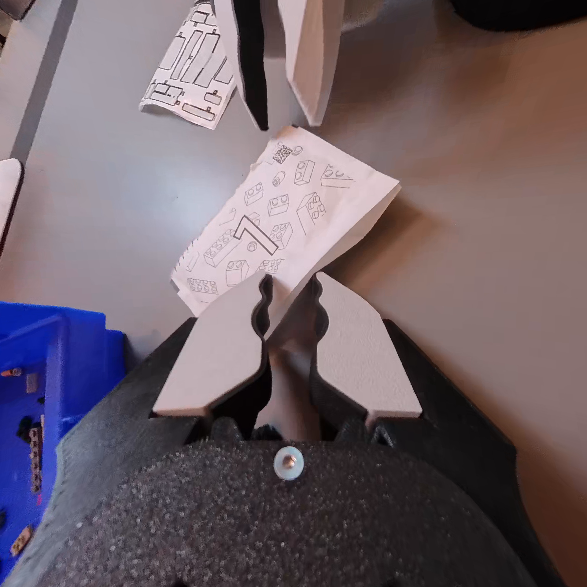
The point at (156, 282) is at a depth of 8 inches.
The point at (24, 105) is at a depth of 13 inches.
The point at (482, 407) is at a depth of 4 inches.
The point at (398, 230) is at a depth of 5 inches.
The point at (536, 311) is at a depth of 4 inches.
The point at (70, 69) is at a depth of 12 inches.
